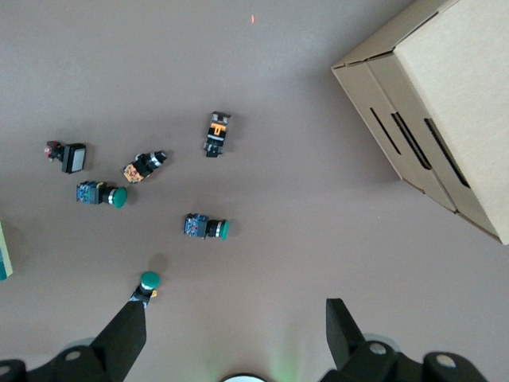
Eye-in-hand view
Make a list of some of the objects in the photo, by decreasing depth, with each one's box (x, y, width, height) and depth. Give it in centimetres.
small electronic motor: [184, 213, 45, 27]; 56.8 cm
small electronic motor: [76, 181, 51, 28]; 54.6 cm
small electronic motor: [122, 150, 45, 34]; 53.3 cm
small electronic motor: [45, 141, 42, 32]; 52.2 cm
white cardboard box: [332, 0, 177, 244]; 27.7 cm

